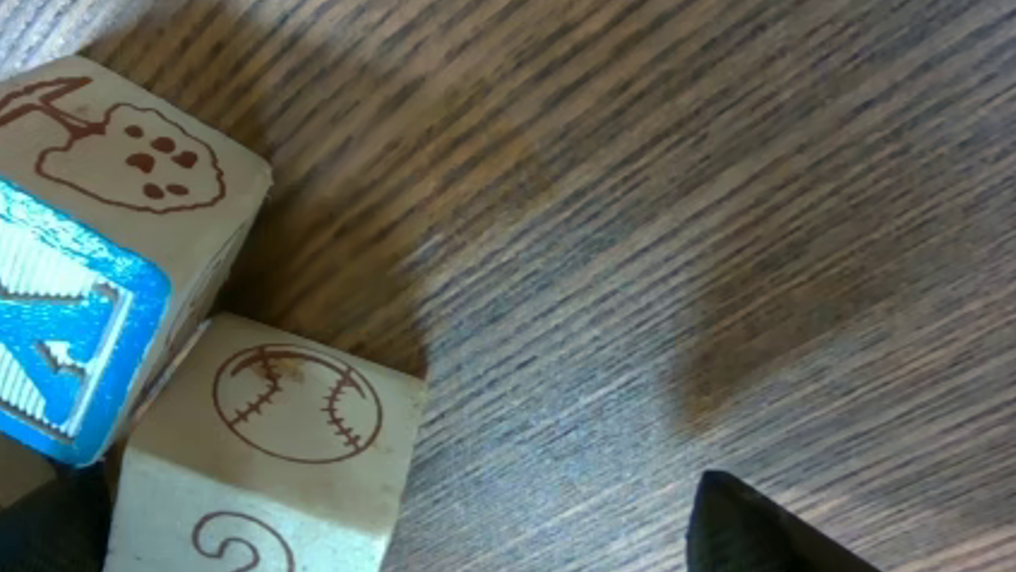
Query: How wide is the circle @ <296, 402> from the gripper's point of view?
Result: I'd say 2.1 cm.
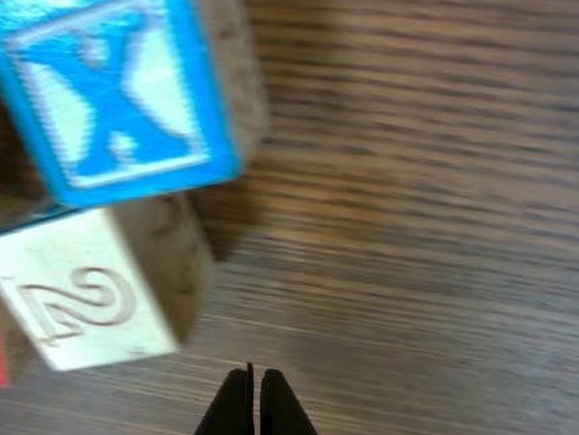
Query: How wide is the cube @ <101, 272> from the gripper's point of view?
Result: I'd say 4.2 cm.
